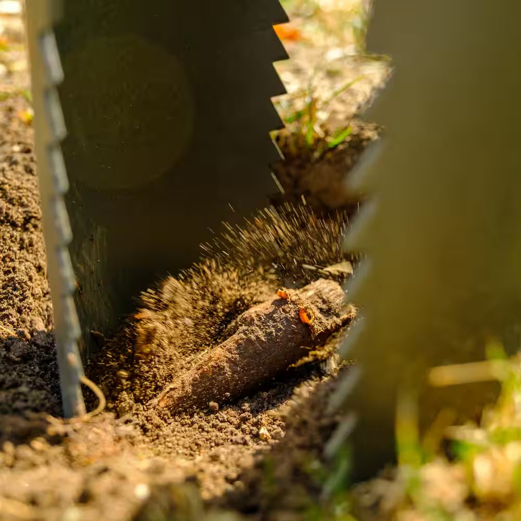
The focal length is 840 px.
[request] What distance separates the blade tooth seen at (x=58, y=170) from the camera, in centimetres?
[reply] 27.8 cm
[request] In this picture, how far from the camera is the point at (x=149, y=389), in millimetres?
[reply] 357 mm
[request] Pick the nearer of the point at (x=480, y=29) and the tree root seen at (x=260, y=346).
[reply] The point at (x=480, y=29)
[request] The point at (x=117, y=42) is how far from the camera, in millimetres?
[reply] 351 mm
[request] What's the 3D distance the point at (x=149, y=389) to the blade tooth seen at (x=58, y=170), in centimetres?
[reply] 11.8 cm
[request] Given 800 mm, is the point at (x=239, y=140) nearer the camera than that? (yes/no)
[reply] Yes
